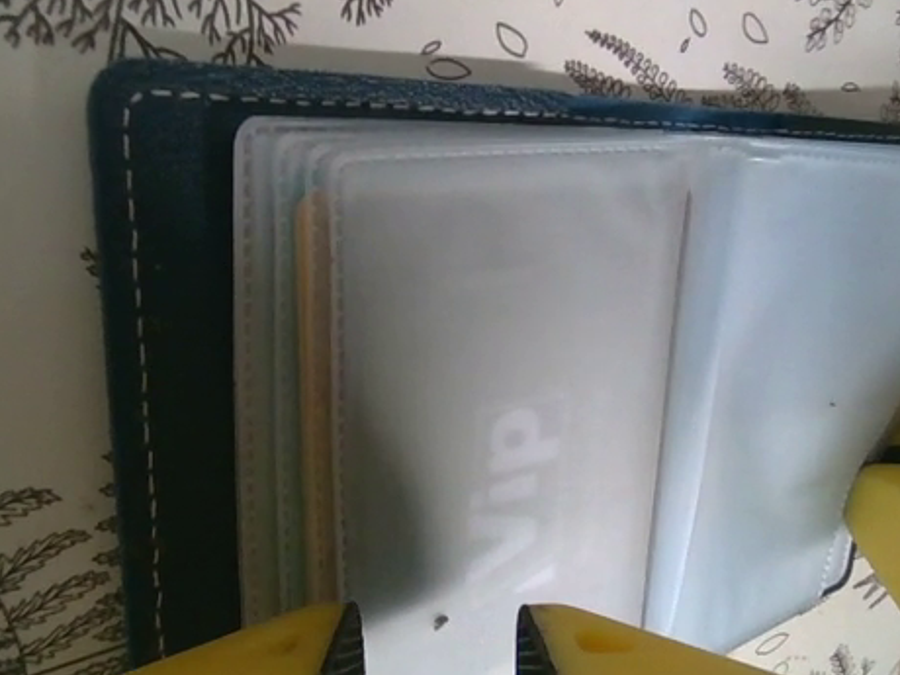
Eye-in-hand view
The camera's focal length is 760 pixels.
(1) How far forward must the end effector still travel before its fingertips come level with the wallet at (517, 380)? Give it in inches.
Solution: 0.7 in ahead.
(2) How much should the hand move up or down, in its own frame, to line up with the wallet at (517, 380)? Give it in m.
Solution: The gripper should go 0.026 m up.
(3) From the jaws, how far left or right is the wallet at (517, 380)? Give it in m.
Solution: Something like 0.010 m right.
